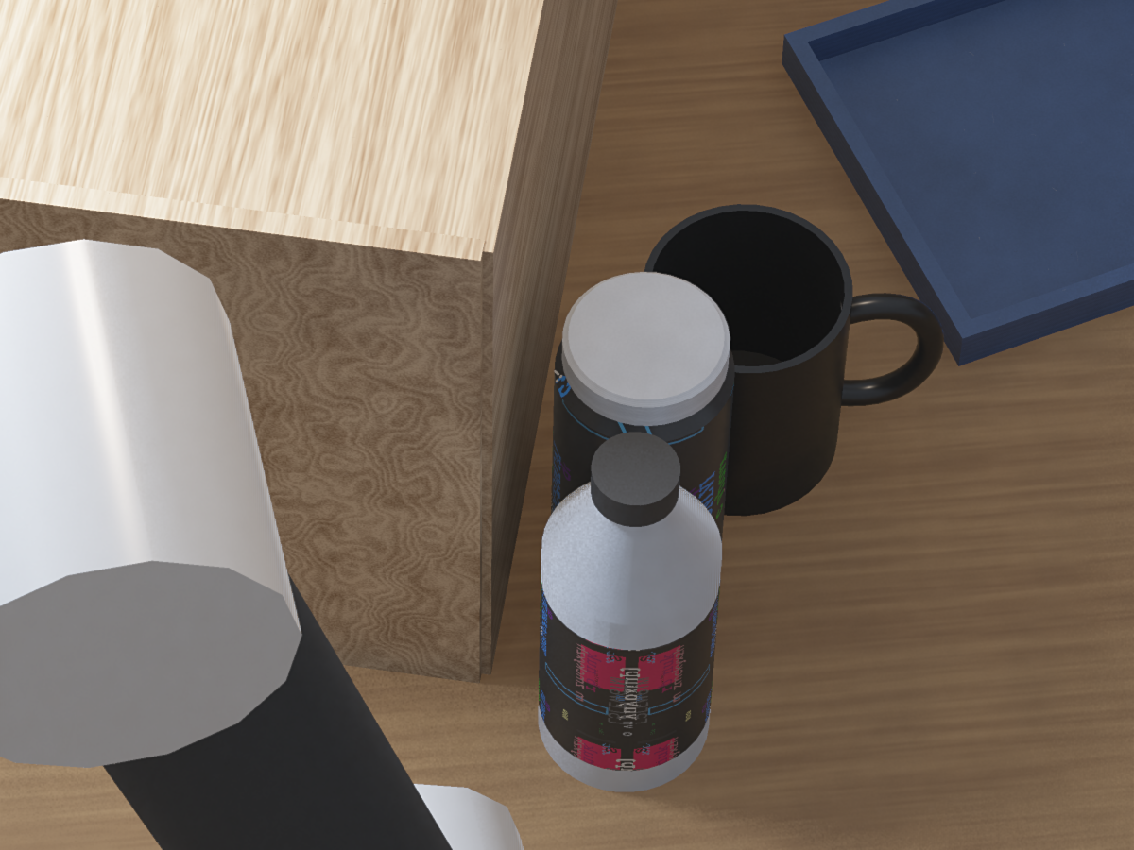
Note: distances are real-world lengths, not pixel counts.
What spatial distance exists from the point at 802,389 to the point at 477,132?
8.60 inches

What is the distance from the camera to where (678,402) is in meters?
1.647

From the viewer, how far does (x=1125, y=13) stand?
6.327 ft

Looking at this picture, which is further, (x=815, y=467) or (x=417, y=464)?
(x=815, y=467)

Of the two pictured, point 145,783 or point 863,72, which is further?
point 863,72

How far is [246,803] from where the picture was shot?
1.346 metres

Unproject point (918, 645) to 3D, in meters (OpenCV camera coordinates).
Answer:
(0.129, 0.081, 1.758)

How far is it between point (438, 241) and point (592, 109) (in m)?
0.343

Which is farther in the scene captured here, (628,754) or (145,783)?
(628,754)

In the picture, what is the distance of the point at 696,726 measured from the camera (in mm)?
1708

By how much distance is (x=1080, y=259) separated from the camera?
1857 millimetres

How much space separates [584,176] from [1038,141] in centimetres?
18.0

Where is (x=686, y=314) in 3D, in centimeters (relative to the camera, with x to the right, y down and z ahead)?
(4.2, -3.8, 166.7)

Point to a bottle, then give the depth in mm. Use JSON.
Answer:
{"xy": [628, 620], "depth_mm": 1628}

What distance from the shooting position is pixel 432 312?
156.2 centimetres

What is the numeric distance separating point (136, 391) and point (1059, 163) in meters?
0.718

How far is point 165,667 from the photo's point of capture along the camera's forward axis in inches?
49.21

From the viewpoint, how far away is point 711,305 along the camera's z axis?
1669 millimetres
